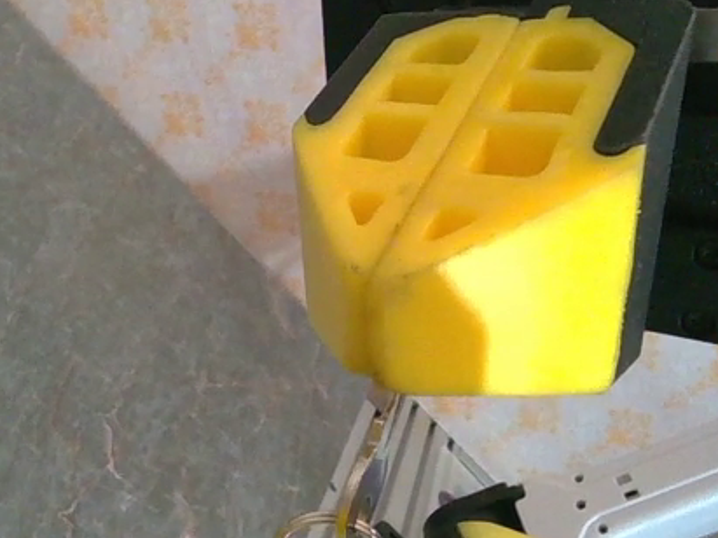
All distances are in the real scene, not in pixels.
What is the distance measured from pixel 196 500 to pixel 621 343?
0.40 metres

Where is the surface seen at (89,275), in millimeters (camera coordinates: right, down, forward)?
(-202, 5, 512)

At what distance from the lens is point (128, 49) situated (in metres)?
0.73

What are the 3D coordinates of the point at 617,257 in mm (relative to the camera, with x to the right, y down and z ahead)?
(32, -1, 86)

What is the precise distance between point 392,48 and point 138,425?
394 millimetres

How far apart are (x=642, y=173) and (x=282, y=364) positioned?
1.831 feet

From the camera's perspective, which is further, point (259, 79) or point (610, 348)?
point (259, 79)

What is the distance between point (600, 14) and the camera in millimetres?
108

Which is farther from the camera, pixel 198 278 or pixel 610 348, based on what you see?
pixel 198 278

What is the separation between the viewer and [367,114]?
0.333 feet

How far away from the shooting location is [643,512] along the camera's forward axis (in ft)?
1.27

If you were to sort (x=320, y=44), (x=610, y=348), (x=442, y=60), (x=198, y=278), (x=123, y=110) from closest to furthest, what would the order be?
(x=610, y=348) < (x=442, y=60) < (x=198, y=278) < (x=320, y=44) < (x=123, y=110)

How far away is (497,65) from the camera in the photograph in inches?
4.10

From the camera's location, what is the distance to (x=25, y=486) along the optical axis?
36.1 centimetres

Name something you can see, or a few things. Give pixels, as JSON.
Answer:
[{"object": "key", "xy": [376, 467]}]

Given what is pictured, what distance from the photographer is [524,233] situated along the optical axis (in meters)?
0.08

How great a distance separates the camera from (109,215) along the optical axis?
58.0 centimetres

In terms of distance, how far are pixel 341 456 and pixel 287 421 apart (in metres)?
0.06
